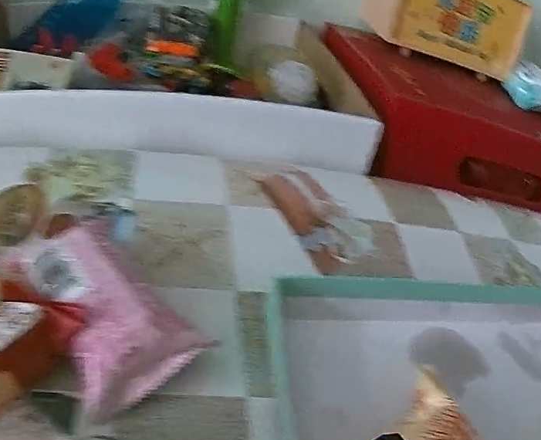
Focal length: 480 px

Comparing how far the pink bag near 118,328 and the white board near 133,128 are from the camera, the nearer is the pink bag.
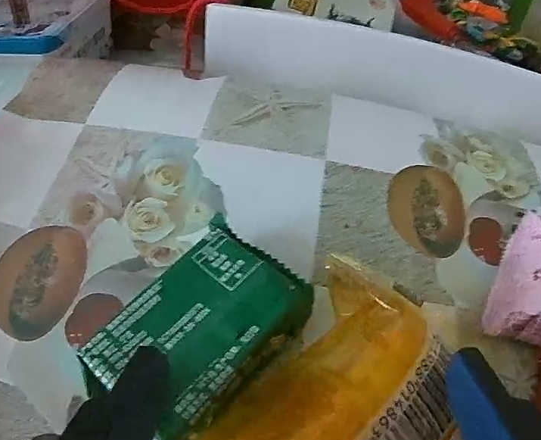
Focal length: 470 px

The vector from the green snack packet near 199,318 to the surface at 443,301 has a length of ten centimetres.
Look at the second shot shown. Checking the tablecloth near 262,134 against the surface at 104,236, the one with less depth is the surface at 104,236.
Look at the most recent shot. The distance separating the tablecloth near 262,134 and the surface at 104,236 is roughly nine centimetres.
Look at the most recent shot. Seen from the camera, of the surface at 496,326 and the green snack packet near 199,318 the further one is the surface at 496,326.
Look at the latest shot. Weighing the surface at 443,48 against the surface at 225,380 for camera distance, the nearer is the surface at 225,380.
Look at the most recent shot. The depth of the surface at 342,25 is twenty-six centimetres.
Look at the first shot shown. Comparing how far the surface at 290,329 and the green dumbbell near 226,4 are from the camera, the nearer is the surface at 290,329.
